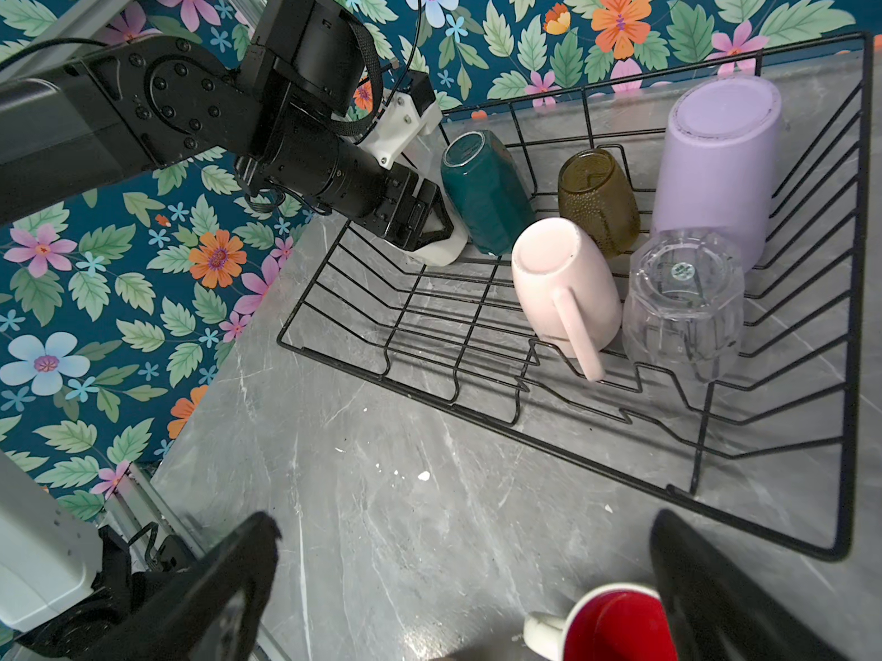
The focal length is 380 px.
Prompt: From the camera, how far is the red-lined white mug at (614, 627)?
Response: around 25.2 centimeters

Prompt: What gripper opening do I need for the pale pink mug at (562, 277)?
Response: around 7.1 centimeters

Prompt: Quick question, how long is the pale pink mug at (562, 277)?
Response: around 12.1 centimeters

